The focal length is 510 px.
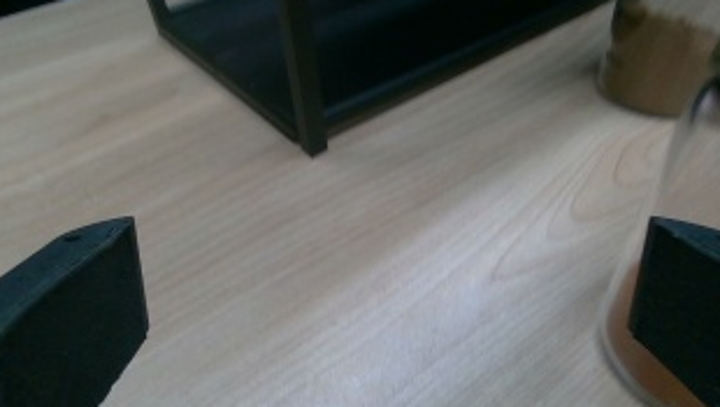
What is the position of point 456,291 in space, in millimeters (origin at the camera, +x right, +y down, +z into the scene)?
(38, 35, 200)

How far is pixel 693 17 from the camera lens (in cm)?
25.2

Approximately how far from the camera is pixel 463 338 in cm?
18.4

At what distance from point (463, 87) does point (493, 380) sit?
0.210 meters

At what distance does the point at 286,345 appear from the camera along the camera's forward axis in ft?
0.605

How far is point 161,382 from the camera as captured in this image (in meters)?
0.174

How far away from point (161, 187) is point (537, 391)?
0.661 ft

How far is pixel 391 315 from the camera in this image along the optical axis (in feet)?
0.634

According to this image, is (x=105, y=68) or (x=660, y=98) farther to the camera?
(x=105, y=68)

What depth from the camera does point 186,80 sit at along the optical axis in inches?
14.08

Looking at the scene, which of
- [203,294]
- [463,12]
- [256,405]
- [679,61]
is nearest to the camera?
[256,405]

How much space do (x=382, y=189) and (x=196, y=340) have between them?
11.4 cm

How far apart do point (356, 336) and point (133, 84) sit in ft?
0.890

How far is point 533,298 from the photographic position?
196 millimetres

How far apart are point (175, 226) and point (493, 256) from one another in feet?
0.481

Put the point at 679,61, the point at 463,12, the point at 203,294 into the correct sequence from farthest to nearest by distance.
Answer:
the point at 463,12, the point at 679,61, the point at 203,294

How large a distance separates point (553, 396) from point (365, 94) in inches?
7.60

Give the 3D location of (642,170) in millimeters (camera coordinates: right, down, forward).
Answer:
(138, -16, 254)

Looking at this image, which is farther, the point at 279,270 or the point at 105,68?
the point at 105,68

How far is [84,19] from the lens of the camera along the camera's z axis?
480 millimetres

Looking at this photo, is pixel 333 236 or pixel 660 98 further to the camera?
pixel 660 98

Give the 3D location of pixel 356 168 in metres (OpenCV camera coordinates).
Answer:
(-0.002, -0.018, 0.267)

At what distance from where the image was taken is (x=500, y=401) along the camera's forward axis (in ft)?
0.539
